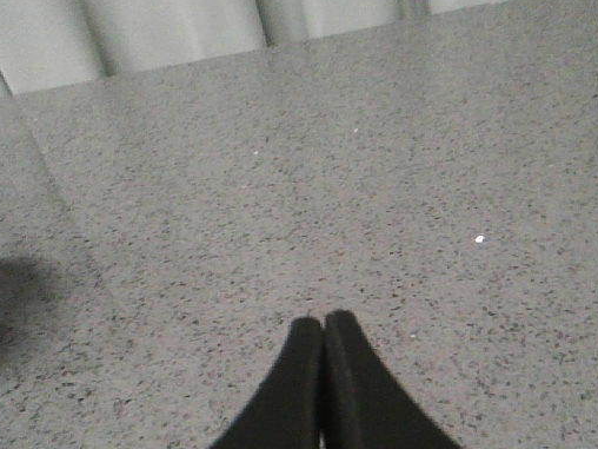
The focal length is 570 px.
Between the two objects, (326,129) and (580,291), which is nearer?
(580,291)

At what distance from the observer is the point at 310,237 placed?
32.2cm

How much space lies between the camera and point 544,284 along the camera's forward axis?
10.29 inches

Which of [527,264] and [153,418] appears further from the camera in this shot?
[527,264]

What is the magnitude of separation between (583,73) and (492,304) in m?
0.240

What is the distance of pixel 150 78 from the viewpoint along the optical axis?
562 mm

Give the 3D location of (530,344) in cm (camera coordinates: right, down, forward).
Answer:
(9.6, 5.0, 23.8)

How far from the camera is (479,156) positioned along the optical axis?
0.353m

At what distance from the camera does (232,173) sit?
0.393 meters

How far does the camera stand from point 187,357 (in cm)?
27.0

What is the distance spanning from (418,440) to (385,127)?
348 mm

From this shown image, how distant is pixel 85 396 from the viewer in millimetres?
265

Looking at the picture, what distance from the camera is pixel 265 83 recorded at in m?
0.503

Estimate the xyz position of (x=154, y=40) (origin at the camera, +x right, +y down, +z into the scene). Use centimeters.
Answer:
(-14.3, -18.2, 57.3)

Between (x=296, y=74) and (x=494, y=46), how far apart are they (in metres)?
0.171

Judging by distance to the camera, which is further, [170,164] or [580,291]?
[170,164]

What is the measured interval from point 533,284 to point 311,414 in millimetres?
212

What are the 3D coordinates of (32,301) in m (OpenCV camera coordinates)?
(-0.145, 0.041, 0.326)

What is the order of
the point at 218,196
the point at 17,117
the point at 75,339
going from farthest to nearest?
the point at 17,117
the point at 218,196
the point at 75,339

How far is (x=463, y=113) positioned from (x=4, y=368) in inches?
12.37

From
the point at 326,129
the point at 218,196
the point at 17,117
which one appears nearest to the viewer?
the point at 218,196

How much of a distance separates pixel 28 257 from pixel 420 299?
239 millimetres

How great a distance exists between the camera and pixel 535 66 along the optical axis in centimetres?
43.2
